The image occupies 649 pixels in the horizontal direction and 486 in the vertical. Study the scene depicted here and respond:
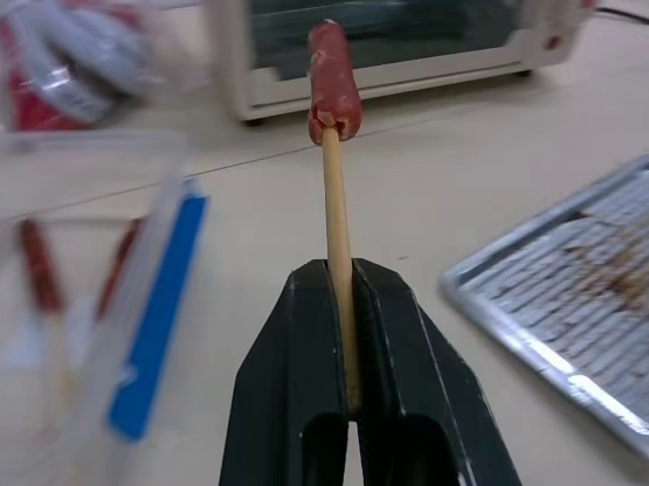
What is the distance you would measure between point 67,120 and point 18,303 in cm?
18.1

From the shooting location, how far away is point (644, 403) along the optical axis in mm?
213

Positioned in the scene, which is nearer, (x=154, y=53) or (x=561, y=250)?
(x=561, y=250)

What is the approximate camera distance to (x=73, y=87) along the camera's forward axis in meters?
0.353

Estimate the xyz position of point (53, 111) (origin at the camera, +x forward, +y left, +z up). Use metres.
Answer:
(0.355, 0.216, 0.105)

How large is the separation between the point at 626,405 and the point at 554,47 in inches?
13.06

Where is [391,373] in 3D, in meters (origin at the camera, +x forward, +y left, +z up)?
(0.064, -0.009, -0.018)

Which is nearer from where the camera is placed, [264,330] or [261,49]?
[264,330]

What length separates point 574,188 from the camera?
1.121ft

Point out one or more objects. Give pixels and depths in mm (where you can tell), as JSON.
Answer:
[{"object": "wooden skewer", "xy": [337, 257], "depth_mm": 93}, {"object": "sausage", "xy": [332, 83]}]

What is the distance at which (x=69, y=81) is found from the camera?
0.352m

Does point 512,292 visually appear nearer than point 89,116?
Yes

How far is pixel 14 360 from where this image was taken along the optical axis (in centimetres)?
22.6

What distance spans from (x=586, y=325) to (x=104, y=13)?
1.406 feet

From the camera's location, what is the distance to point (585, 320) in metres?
0.249

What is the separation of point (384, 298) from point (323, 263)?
0.019 metres

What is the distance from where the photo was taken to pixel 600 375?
225mm

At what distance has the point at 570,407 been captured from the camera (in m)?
0.218
